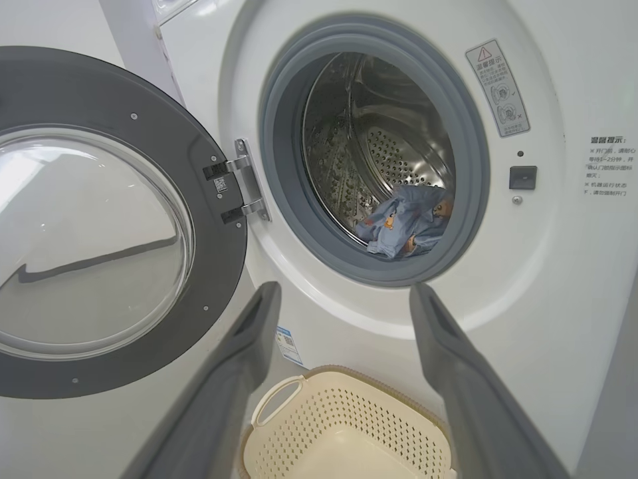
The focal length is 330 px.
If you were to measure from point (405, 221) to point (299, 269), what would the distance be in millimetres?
201

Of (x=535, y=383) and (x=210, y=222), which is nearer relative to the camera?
(x=535, y=383)

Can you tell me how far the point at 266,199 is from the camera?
0.538 meters

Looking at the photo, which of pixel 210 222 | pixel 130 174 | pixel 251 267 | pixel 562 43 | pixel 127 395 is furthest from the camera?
pixel 127 395

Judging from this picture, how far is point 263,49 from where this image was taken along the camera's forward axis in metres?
0.399

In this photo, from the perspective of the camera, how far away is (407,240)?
484 mm

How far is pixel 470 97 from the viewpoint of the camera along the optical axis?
11.18 inches

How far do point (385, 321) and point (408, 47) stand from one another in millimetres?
359

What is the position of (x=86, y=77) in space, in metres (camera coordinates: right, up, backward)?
(-0.271, 0.189, -0.379)

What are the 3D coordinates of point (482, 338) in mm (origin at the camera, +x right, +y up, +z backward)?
(191, -116, -369)

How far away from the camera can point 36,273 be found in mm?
392

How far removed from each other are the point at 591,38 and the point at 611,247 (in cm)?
16.0

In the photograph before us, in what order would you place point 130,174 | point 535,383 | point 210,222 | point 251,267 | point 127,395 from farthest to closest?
point 127,395 → point 251,267 → point 210,222 → point 130,174 → point 535,383

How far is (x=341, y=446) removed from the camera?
552mm

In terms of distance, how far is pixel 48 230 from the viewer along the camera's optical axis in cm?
39.0

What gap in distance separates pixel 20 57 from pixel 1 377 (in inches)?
14.82

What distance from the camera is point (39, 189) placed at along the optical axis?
14.91 inches

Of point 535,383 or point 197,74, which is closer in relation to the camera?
point 535,383

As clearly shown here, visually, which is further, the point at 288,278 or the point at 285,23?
the point at 288,278

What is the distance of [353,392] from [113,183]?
460 mm

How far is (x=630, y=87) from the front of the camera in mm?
200

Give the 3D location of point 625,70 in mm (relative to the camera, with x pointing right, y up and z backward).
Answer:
(205, 113, -198)

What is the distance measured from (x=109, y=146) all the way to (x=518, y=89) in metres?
0.447
